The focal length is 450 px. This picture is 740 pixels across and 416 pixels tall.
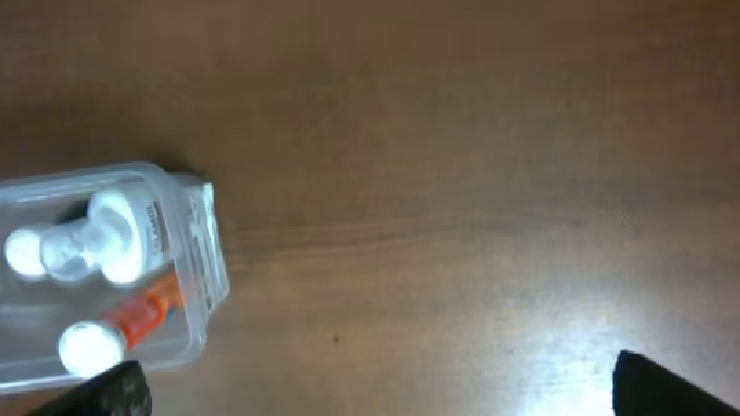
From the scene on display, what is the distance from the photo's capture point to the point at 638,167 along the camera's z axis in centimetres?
36.8

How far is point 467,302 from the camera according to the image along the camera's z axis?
382 mm

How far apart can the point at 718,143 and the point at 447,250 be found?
23.5 cm

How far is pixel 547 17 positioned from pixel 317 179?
0.728 ft

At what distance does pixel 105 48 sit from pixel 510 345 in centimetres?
41.8

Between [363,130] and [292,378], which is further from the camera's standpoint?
[292,378]

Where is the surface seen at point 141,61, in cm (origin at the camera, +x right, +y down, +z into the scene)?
(-18.5, -11.8, 35.9)

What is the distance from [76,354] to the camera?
0.25 meters

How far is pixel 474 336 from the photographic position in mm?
387

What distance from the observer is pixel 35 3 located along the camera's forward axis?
35.4cm

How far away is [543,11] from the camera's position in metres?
0.35

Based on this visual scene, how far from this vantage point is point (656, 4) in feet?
1.16

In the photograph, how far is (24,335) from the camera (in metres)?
0.39

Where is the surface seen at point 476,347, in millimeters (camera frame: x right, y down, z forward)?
(93, 122, 388)

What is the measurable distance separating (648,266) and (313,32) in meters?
0.34

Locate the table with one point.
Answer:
(573,380)

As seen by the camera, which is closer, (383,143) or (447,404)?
(383,143)
